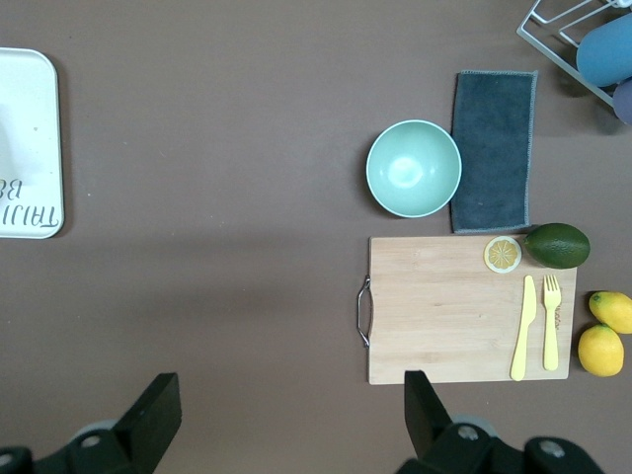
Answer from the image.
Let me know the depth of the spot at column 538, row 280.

23.3 inches.

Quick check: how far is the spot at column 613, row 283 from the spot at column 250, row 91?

25.4 inches.

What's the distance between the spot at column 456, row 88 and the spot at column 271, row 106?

10.9 inches.

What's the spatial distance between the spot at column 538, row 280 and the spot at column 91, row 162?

27.7 inches.

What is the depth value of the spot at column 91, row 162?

22.0 inches.

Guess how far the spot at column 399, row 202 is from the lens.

22.0 inches.

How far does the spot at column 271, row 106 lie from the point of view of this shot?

22.0 inches.

